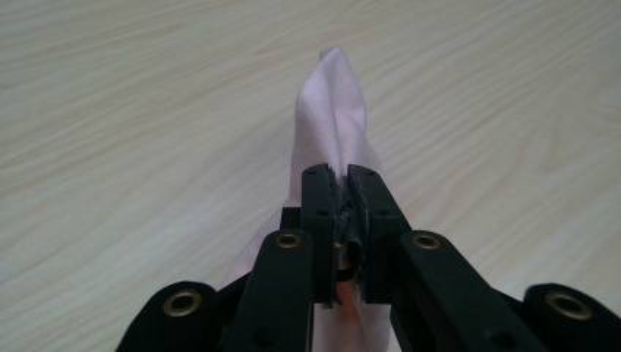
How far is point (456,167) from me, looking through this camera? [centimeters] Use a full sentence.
The distance from the camera to point (456,167) is 21.0 centimeters.

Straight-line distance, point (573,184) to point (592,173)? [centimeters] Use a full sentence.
The straight-line distance between point (573,184) and point (592,173) is 1.9 centimeters.

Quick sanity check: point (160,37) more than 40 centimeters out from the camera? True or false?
false

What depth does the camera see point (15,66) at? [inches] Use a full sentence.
The camera is separated from point (15,66) by 8.7 inches.

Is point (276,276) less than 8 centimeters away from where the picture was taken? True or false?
true

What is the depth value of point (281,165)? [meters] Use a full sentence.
In this image, the depth of point (281,165) is roughly 0.202 meters.

